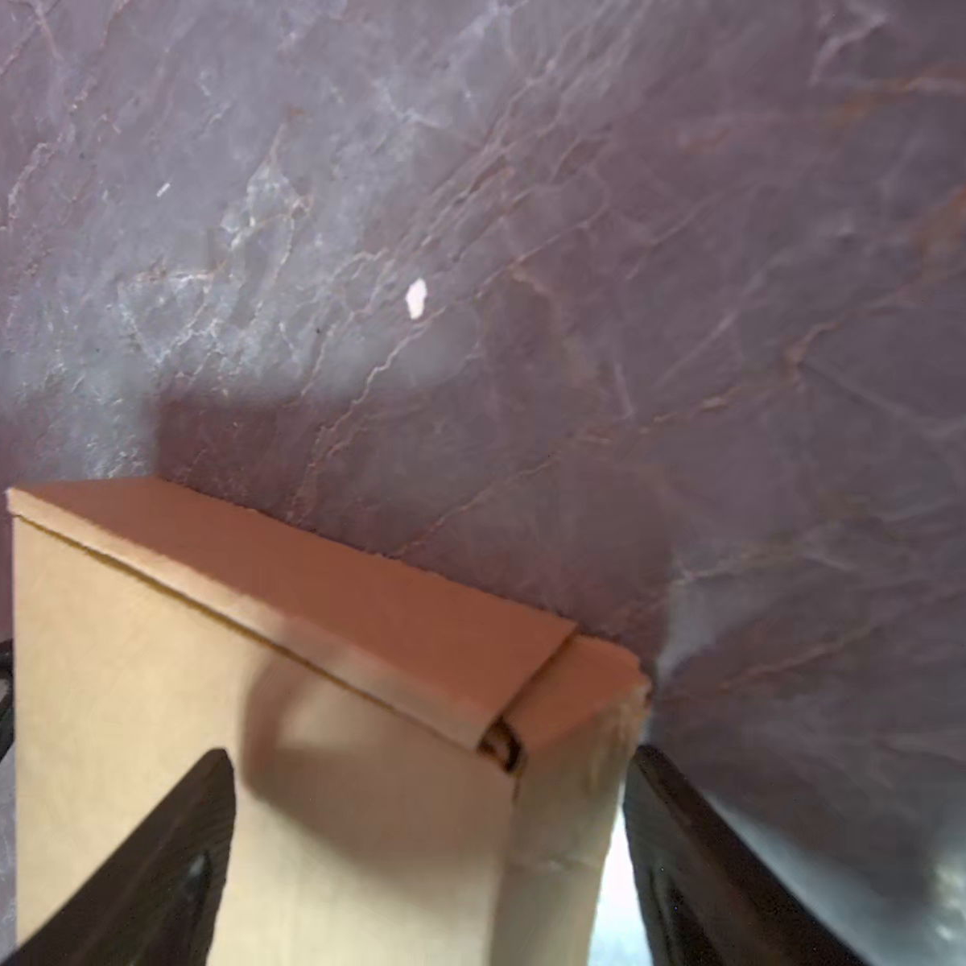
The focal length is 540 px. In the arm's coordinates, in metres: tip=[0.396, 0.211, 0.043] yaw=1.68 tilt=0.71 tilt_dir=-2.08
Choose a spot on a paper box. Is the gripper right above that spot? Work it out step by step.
Paper box: at (424, 722)
Spot straight below the gripper: (416, 778)
Gap right in the image ~ 0.009 m
Gap up in the image ~ 0.017 m
Image right, in the arm's axes = (cos(yaw), sin(yaw)) = (cos(1.68), sin(1.68)) = (-0.109, 0.994)
Image up, in the arm's axes = (-sin(yaw), cos(yaw)) = (-0.994, -0.109)
Move = gap right * image right + gap up * image up = 0.009 * (-0.109, 0.994) + 0.017 * (-0.994, -0.109) = (-0.018, 0.007) m
New position = tip + move = (0.396, 0.211) + (-0.018, 0.007) = (0.378, 0.218) m
Distance to move = sqrt((-0.018)**2 + 0.007**2) = 0.019 m
Lined up (within 0.02 m)? 0.019 < 0.02, so yes
